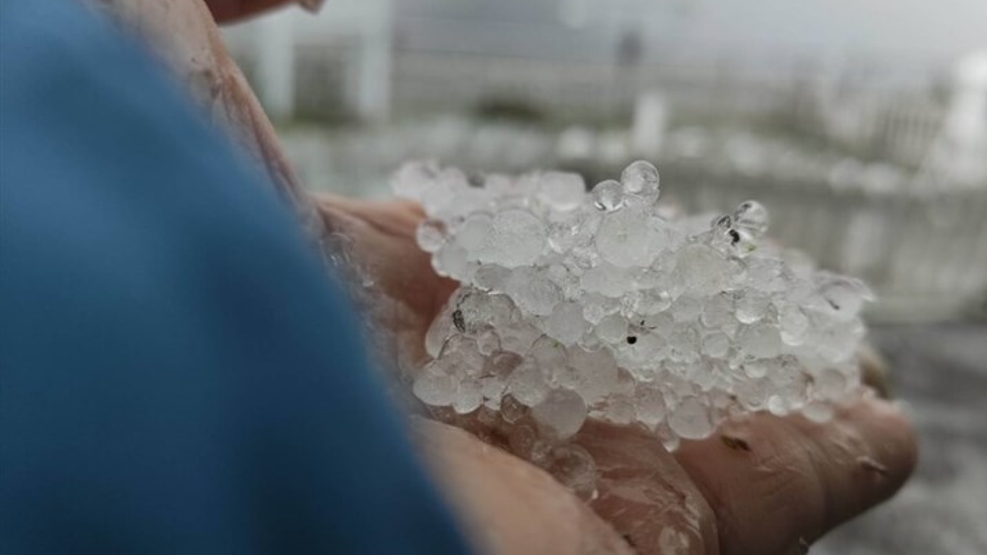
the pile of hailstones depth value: 208mm.
